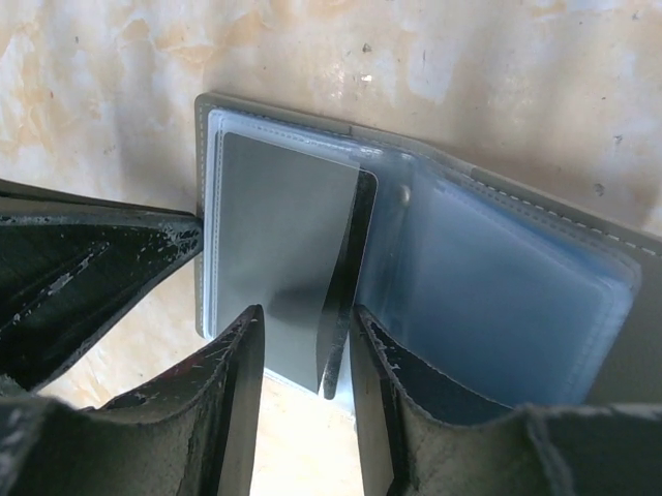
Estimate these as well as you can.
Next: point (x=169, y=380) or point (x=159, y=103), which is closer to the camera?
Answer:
Between point (x=159, y=103) and point (x=169, y=380), the nearer to the camera turns out to be point (x=169, y=380).
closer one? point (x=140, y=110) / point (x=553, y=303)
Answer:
Measured from the camera, the closer of point (x=140, y=110) and point (x=553, y=303) is point (x=553, y=303).
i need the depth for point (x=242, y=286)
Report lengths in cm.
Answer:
The photo places point (x=242, y=286) at a depth of 16.3 cm.
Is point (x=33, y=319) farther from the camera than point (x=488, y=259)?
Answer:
yes
